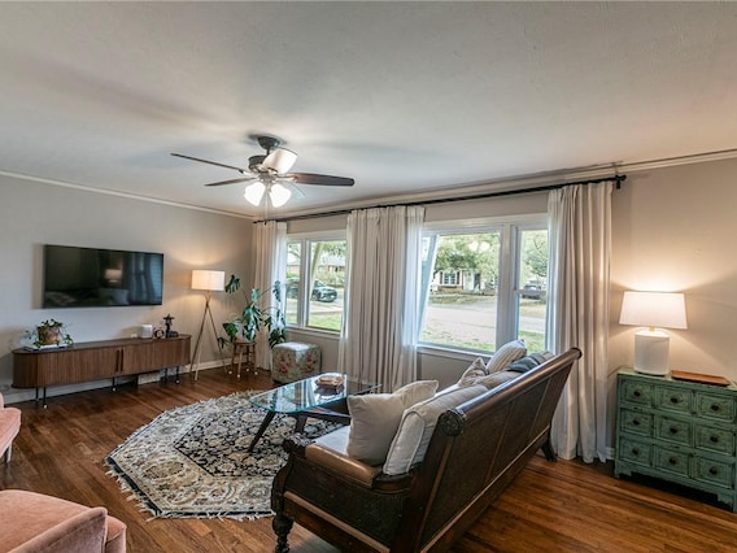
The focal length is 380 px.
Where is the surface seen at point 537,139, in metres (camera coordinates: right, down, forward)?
(1.23, -1.00, 2.75)

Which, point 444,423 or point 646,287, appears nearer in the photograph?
point 444,423

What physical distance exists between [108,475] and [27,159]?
120 inches

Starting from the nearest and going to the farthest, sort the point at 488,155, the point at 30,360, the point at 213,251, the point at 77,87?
the point at 77,87, the point at 488,155, the point at 30,360, the point at 213,251

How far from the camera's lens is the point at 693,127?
2.46m

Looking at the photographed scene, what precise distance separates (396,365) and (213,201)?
11.4ft

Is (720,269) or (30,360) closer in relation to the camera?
(720,269)

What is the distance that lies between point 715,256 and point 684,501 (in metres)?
1.83

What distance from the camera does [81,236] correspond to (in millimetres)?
4692

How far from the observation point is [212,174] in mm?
4061

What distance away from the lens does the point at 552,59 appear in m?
1.77

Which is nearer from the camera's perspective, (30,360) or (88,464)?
(88,464)

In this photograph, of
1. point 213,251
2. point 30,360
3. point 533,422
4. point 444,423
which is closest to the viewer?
point 444,423

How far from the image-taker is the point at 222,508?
2404mm

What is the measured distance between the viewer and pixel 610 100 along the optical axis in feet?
7.01

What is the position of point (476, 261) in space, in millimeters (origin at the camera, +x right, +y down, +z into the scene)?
(1189, -163, 4148)

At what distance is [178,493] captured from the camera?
2538 mm

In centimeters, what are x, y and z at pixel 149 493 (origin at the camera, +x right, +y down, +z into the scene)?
(-146, 145, 252)

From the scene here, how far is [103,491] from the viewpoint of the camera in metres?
2.54

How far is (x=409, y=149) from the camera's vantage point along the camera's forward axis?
3058 millimetres

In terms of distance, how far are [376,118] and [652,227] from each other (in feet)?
8.22

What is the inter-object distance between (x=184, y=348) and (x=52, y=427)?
180 centimetres

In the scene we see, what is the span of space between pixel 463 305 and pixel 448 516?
8.60 ft
